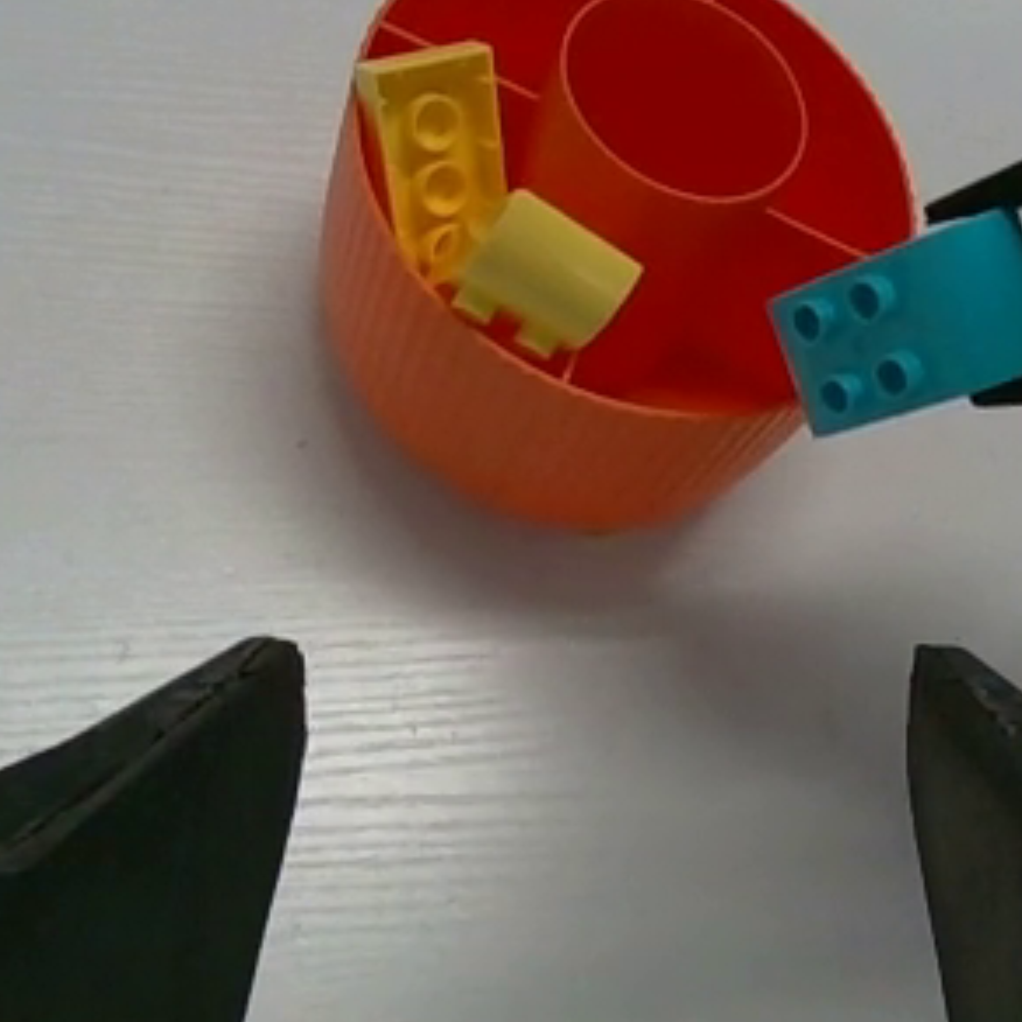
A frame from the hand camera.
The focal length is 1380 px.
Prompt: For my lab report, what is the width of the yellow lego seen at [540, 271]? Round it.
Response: 3 cm

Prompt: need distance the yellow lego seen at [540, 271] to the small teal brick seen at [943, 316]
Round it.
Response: 8 cm

